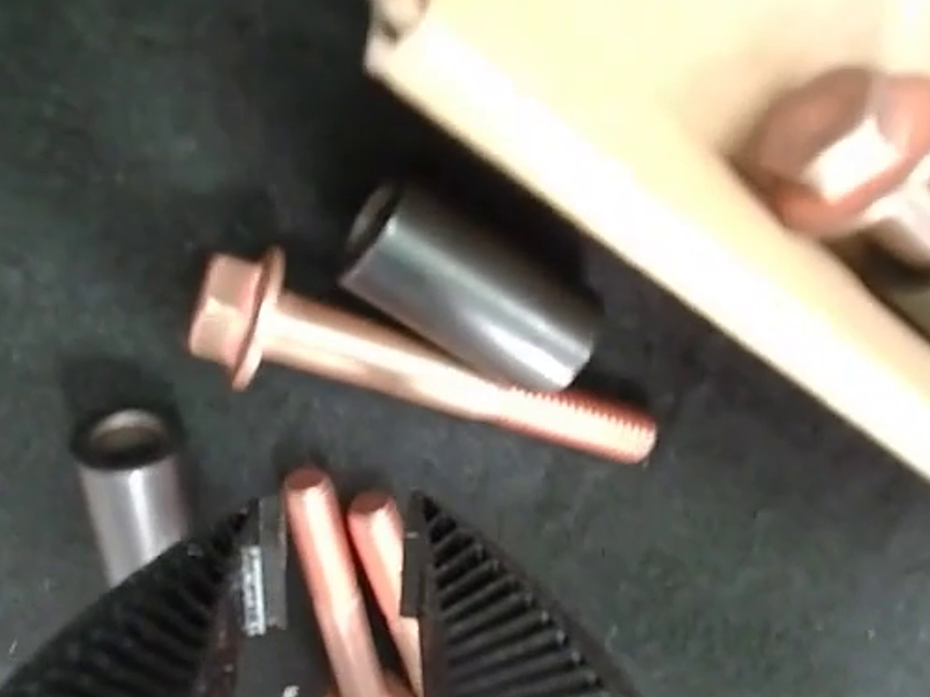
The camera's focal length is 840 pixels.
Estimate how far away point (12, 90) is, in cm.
11.7
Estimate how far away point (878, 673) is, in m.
0.148
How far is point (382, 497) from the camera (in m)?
0.146
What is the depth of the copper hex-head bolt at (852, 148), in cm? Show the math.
Physical size ≈ 1.8 cm
Opposite edges: (852, 67), (852, 233)
Size in the image = 233 − 67 = 166 px
Depth = focal length × physical size ÷ size in the image = 840 × 1.8 ÷ 166 = 9.1 cm
